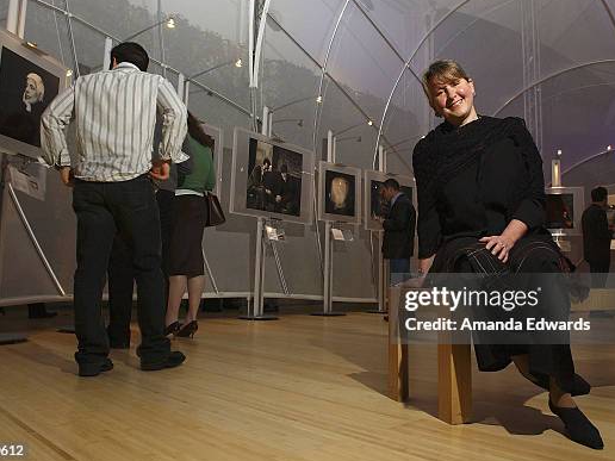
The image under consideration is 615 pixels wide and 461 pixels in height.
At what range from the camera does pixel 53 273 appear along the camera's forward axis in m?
5.74

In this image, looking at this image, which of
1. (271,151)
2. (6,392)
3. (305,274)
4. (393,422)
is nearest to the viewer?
(393,422)

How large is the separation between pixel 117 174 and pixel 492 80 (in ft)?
41.7

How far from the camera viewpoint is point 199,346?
4.36m

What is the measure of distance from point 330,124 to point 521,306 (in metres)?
8.98

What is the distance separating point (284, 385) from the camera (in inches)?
109

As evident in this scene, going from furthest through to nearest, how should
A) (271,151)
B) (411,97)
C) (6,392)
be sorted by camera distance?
(411,97)
(271,151)
(6,392)

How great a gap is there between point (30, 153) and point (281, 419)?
3.60 metres

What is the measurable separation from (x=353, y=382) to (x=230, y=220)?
18.6 feet

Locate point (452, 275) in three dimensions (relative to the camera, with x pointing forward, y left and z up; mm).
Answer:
(1998, -591, -185)

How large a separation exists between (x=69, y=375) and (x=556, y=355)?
104 inches

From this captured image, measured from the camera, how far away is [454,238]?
6.95 ft

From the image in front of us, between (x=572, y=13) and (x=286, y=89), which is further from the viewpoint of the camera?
(x=572, y=13)

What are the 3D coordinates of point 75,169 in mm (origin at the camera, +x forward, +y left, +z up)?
(3144, 1446, 380)

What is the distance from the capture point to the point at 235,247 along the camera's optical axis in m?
8.17

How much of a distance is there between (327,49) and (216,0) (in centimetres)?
284

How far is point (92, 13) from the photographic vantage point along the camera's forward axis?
6.52 meters

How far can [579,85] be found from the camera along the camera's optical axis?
44.7ft

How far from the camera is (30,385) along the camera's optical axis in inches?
105

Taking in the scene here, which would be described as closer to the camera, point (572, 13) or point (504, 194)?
point (504, 194)

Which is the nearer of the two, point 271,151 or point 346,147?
point 271,151

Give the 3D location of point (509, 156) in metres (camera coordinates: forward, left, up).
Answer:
(2.09, -0.87, 0.32)

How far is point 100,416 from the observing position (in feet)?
6.72
